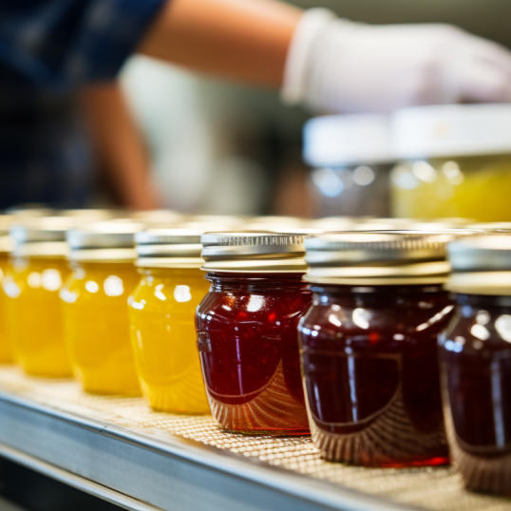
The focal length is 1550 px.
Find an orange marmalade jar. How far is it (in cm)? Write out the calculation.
Position in the image: (101, 307)
Opposite edges: (101, 223), (103, 392)
Apparent size = √((103 − 101)² + (392 − 223)²) = 169 px
True size ≈ 8.8 cm
Depth = focal length × true size / apparent size = 1550 × 8.8 / 169 = 80.7 cm
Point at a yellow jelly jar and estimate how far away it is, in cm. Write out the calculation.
Position in the image: (169, 318)
Opposite edges: (165, 229), (171, 411)
Apparent size = √((171 − 165)² + (411 − 229)²) = 182 px
True size ≈ 8.8 cm
Depth = focal length × true size / apparent size = 1550 × 8.8 / 182 = 74.9 cm
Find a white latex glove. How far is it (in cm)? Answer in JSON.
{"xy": [400, 67], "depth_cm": 114.4}
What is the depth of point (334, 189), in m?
1.047
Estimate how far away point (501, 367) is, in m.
0.583
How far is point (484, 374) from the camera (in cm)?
58.7
